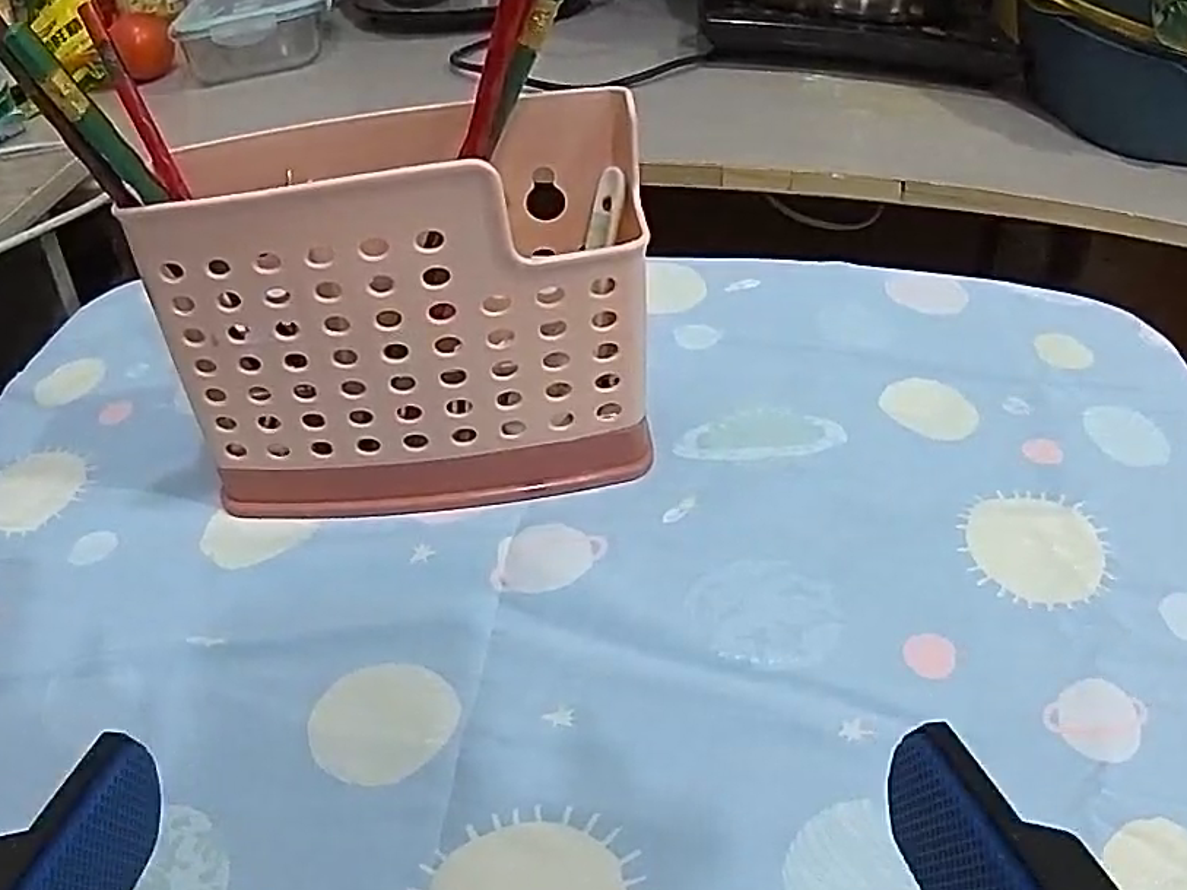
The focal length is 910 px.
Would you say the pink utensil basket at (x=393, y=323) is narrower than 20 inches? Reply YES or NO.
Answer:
YES
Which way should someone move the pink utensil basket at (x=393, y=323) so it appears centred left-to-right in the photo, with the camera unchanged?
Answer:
right
